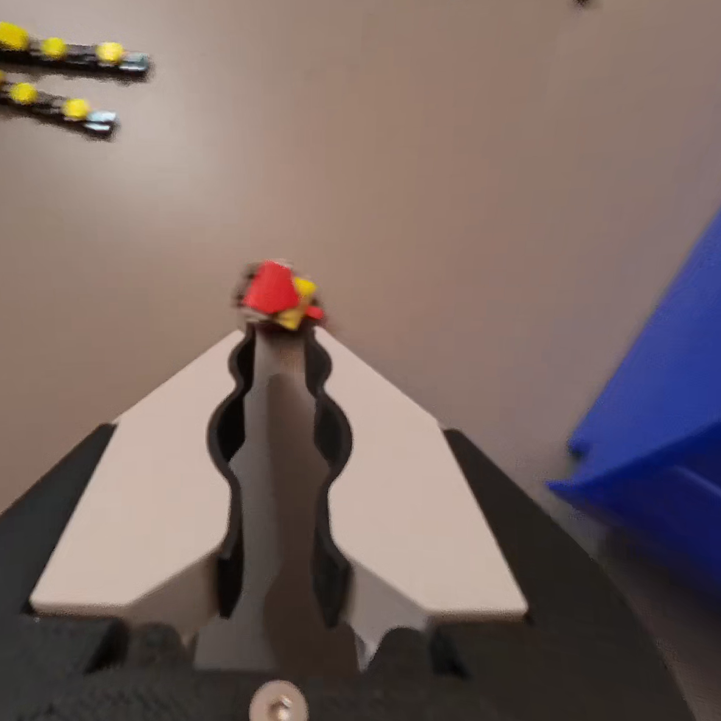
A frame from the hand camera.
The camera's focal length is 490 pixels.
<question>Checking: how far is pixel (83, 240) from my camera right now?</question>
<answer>170 millimetres.</answer>
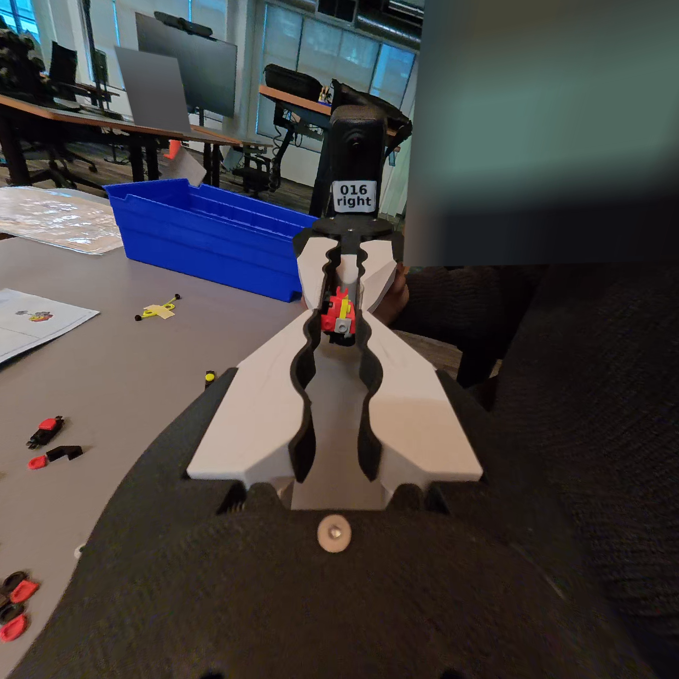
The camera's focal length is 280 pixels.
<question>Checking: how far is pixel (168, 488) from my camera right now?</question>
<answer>61 millimetres.</answer>
